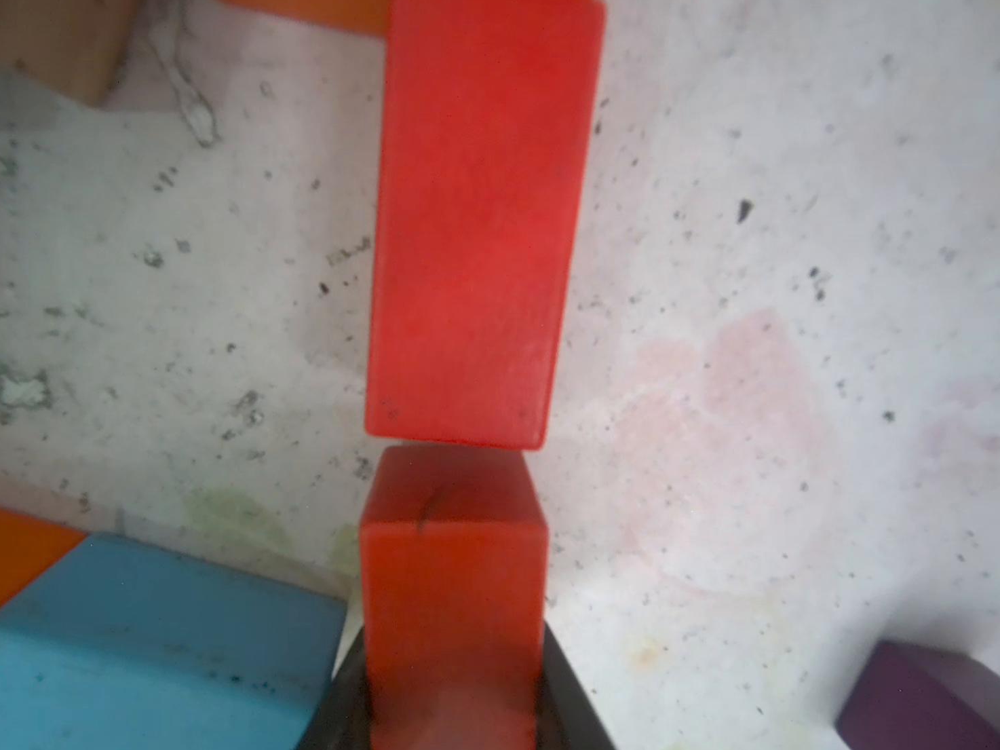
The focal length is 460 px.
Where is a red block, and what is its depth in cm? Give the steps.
Position in the image: (492, 58)
Endpoints: (379, 206), (575, 224)
Size in pixels = √((575 - 379)² + (224 - 206)²) = 197 px
Physical size ≈ 2.7 cm
Distance from the camera = focal length · physical size / size in pixels = 460 · 2.7 / 197 = 6.3 cm
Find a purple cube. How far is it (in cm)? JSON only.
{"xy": [953, 740], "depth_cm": 10.2}
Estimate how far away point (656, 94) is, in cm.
8.6
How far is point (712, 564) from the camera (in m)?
0.111
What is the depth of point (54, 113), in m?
0.082
